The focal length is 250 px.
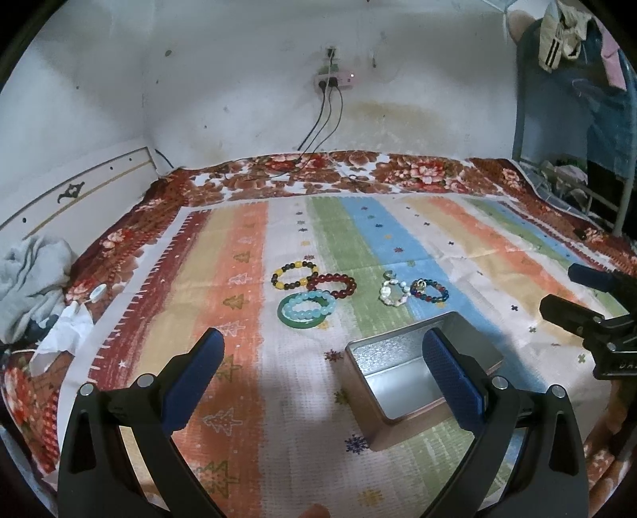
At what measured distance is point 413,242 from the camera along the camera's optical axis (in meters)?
0.53

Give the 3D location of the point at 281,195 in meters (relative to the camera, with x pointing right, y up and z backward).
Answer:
(-0.142, 0.231, -0.803)

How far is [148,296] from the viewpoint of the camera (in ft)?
1.21

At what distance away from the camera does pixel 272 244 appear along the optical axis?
1.727 ft

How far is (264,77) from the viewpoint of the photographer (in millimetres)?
885

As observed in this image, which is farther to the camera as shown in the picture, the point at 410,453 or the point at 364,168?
the point at 364,168

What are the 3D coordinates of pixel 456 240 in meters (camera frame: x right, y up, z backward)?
(0.332, 0.056, -0.542)

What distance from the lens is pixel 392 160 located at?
3.372 feet

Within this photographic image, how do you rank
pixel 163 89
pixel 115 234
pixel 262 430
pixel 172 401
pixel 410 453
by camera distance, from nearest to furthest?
pixel 172 401 → pixel 410 453 → pixel 262 430 → pixel 115 234 → pixel 163 89

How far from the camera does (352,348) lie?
22.6cm

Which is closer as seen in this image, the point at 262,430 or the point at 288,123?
the point at 262,430

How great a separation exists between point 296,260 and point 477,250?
426mm

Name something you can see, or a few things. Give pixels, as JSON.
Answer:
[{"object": "green bangle", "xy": [307, 309]}]

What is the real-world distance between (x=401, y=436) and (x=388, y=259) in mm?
352

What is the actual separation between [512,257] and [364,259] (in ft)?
1.27

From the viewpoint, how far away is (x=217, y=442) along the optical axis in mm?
177

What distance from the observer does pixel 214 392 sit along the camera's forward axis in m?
0.23

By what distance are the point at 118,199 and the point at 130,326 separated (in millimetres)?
753
